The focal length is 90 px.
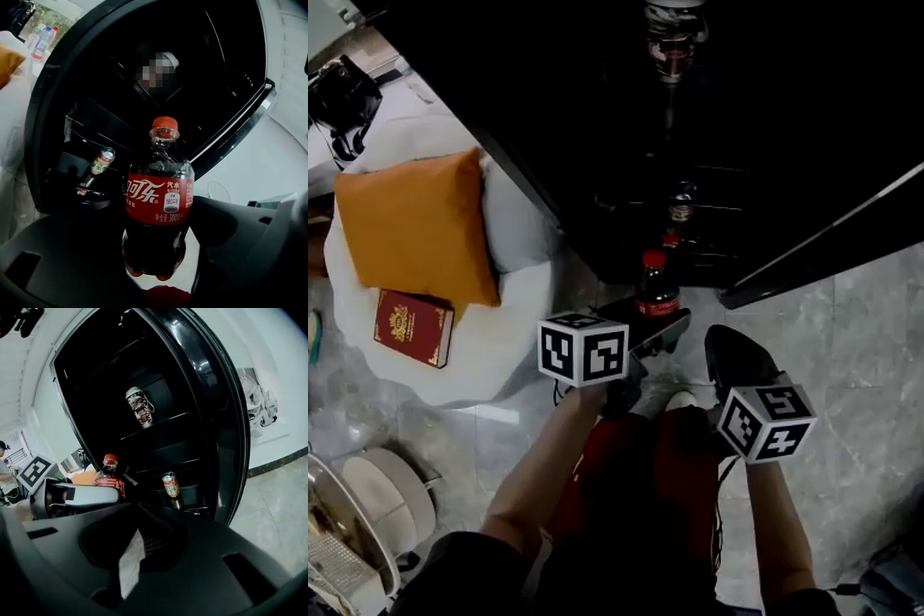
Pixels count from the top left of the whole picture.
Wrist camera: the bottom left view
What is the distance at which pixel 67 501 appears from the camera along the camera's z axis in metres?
0.080

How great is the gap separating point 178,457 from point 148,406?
31.3 centimetres

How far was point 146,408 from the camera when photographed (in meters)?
0.378

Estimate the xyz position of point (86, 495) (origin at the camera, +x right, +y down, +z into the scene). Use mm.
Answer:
(-86, 46, 95)

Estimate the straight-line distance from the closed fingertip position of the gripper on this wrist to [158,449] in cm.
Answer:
43.5

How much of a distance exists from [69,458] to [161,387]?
192.1 cm

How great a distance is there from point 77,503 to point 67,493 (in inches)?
0.79

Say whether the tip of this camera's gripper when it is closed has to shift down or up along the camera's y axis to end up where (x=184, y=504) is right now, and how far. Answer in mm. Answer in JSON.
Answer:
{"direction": "down", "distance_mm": 143}

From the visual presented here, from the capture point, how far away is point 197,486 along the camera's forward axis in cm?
43.0

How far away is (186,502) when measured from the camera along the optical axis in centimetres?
39.9

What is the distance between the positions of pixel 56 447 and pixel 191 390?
2.416 meters

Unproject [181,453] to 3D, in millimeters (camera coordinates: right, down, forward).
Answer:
(154, -45, 506)

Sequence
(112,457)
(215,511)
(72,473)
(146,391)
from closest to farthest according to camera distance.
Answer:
(112,457)
(215,511)
(146,391)
(72,473)

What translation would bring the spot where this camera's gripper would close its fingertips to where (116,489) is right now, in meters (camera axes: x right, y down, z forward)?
(-0.030, -0.011, 0.015)

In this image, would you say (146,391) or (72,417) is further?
(146,391)

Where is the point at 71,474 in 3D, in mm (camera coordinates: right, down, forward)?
(-1915, 320, 1598)

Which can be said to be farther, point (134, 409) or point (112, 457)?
point (134, 409)

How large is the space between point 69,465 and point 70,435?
0.920 metres

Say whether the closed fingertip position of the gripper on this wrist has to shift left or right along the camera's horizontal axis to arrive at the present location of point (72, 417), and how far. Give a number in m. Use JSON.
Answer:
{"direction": "left", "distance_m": 0.229}

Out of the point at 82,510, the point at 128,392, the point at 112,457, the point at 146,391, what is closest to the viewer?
the point at 82,510

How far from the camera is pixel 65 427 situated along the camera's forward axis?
0.931 m

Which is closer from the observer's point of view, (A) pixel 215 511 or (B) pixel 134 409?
(A) pixel 215 511

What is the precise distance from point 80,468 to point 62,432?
0.734 m

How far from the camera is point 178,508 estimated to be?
39.6 centimetres

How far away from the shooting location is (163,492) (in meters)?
0.479

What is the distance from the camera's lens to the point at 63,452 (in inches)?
49.64

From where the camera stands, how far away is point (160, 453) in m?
0.531
